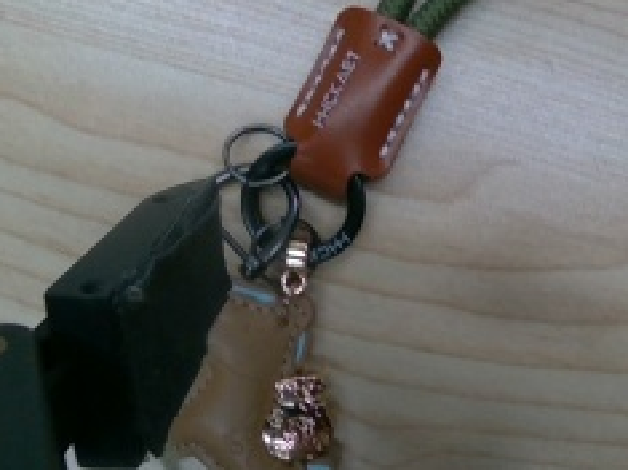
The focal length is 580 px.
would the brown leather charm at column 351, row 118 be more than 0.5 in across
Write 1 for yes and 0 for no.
1
